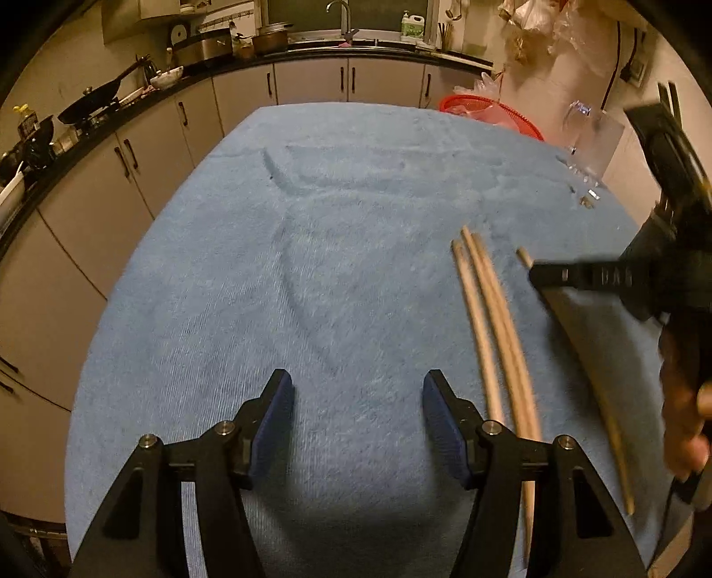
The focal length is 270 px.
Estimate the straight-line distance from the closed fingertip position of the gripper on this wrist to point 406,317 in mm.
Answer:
48

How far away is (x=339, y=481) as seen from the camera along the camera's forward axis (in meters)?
0.105

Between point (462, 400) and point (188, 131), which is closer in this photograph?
point (462, 400)

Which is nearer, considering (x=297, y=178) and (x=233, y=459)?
(x=233, y=459)

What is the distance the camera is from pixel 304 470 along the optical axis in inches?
4.24

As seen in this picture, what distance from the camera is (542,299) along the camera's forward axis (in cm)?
16.7

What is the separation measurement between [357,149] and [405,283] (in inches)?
7.66

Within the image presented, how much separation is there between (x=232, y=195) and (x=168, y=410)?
0.623 feet

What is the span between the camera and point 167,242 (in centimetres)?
18.5

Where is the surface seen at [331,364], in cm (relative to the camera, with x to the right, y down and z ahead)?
(-1.2, 3.1, 13.8)

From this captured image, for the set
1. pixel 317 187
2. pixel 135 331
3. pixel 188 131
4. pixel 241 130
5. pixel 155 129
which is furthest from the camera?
pixel 188 131

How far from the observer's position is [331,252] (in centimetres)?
18.1

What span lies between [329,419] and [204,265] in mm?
135

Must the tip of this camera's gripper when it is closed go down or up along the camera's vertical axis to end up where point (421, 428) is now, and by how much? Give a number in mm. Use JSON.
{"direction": "down", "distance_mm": 25}

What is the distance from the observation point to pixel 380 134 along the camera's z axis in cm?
30.4

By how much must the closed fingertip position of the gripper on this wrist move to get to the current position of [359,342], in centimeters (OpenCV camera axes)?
(0.2, -1.5, 1.5)

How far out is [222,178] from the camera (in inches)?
9.35

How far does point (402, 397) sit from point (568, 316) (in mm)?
144

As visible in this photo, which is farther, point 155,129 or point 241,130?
point 155,129

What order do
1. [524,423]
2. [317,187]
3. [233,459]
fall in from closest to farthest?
[233,459]
[524,423]
[317,187]

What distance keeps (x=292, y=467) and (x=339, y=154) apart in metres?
0.286

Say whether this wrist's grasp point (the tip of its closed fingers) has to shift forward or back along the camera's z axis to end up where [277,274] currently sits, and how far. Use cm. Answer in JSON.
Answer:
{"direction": "forward", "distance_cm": 3.9}

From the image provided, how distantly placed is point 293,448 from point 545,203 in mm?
339

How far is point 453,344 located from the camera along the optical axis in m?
0.146

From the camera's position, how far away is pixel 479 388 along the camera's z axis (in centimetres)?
13.2

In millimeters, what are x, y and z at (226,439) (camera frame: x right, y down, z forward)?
(-40, 42, 71)

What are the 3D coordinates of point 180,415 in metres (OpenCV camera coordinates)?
(-0.093, 0.059, 0.116)
